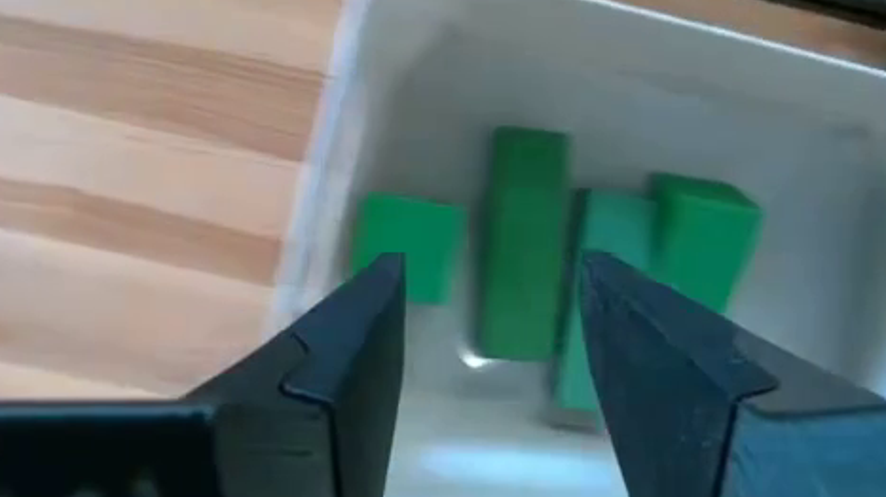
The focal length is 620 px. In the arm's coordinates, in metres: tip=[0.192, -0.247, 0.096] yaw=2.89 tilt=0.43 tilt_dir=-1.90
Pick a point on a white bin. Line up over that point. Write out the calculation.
White bin: pixel (881, 160)
Where the gripper would land: (461, 243)
Error right in the picture ≈ 0.141 m
Error up in the picture ≈ 0.029 m
Picture right, in the arm's axes = (cos(yaw), sin(yaw)) = (cos(2.89), sin(2.89)) = (-0.969, 0.249)
Picture up, in the arm's axes = (-sin(yaw), cos(yaw)) = (-0.249, -0.969)
Move = error right × picture right + error up × picture up = 0.141 × (-0.969, 0.249) + 0.029 × (-0.249, -0.969) = (-0.144, 0.007) m
New position = tip + move = (0.192, -0.247) + (-0.144, 0.007) = (0.048, -0.240) m
Distance to move = √((-0.144)² + 0.007²) = 0.144 m
Lined up already (within 0.02 m)? 0.144 ≥ 0.02, so no
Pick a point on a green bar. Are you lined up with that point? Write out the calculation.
Green bar: pixel (708, 219)
Where the gripper would land: (461, 243)
Error right in the picture ≈ 0.082 m
Error up in the picture ≈ 0.009 m
Picture right, in the arm's axes = (cos(yaw), sin(yaw)) = (cos(2.89), sin(2.89)) = (-0.969, 0.249)
Picture up, in the arm's axes = (-sin(yaw), cos(yaw)) = (-0.249, -0.969)
Move = error right × picture right + error up × picture up = 0.082 × (-0.969, 0.249) + 0.009 × (-0.249, -0.969) = (-0.082, 0.012) m
New position = tip + move = (0.192, -0.247) + (-0.082, 0.012) = (0.110, -0.235) m
Distance to move = √((-0.082)² + 0.012²) = 0.083 m
Lined up (within 0.02 m)? 0.083 ≥ 0.02, so no
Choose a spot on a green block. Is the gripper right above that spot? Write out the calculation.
Green block: pixel (528, 165)
Where the gripper would land: (461, 243)
Error right in the picture ≈ 0.022 m
Error up in the picture ≈ 0.026 m
Picture right, in the arm's axes = (cos(yaw), sin(yaw)) = (cos(2.89), sin(2.89)) = (-0.969, 0.249)
Picture up, in the arm's axes = (-sin(yaw), cos(yaw)) = (-0.249, -0.969)
Move = error right × picture right + error up × picture up = 0.022 × (-0.969, 0.249) + 0.026 × (-0.249, -0.969) = (-0.028, -0.020) m
New position = tip + move = (0.192, -0.247) + (-0.028, -0.020) = (0.164, -0.267) m
Distance to move = √((-0.028)² + (-0.020)²) = 0.034 m
Lined up (within 0.02 m)? 0.034 ≥ 0.02, so no
